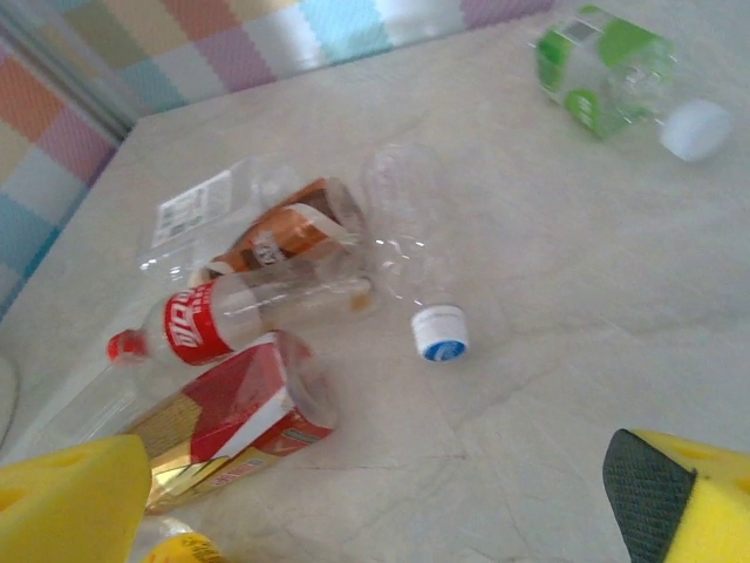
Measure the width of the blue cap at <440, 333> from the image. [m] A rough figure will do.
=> 0.03 m
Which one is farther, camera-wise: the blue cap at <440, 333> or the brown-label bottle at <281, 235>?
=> The brown-label bottle
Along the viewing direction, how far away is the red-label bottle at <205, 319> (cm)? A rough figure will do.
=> 33 cm
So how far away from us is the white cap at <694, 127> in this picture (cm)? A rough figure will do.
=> 26 cm
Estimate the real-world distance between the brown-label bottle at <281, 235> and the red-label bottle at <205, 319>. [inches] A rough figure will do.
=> 3 in
